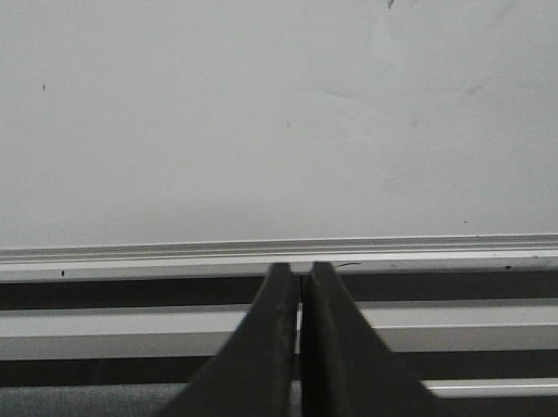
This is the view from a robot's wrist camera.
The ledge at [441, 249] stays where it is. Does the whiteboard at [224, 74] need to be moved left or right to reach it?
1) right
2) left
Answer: 1)
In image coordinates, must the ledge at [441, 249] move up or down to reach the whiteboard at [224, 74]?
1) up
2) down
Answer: 1)
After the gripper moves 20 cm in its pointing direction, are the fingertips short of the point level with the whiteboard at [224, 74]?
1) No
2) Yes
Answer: 1)
